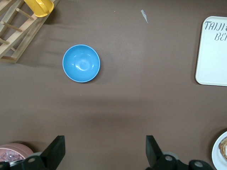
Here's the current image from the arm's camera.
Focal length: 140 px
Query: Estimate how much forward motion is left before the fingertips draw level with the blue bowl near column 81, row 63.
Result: 37.7cm.
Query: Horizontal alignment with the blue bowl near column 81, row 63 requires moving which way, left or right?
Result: Left.
